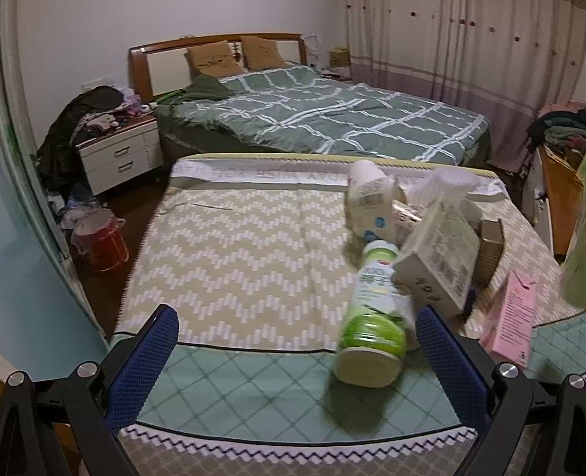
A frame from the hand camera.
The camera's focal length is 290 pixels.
- the bed at (x=318, y=112) depth (from camera): 142.4 centimeters.
- the brown box at (x=491, y=243) z-depth: 26.4 centimeters.
- point-to-point distance the brown box at (x=491, y=243)–the white bottle at (x=369, y=201): 15.0 centimeters.
- which farther the nightstand at (x=120, y=154) or the surface at (x=279, y=255): The nightstand at (x=120, y=154).
- front-most of the pink carton at (x=510, y=318), the white bottle at (x=369, y=201): The pink carton.
- the beige zigzag cloth at (x=238, y=248)-the white carton at (x=439, y=266) closer to camera: The white carton.
- spatial distance the pink carton at (x=510, y=318) to the green-and-white bottle at (x=374, y=318): 13.6 centimeters.
- the green-and-white bottle at (x=374, y=318)-to-surface at (x=521, y=144) depth gap: 192.8 centimeters.
